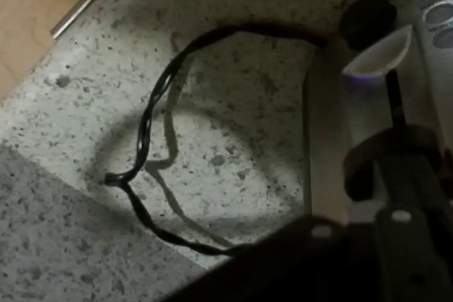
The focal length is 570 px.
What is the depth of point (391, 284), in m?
0.096
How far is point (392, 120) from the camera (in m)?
0.240
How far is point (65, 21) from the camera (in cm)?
41.9
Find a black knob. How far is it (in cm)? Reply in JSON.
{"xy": [369, 18], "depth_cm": 26.6}
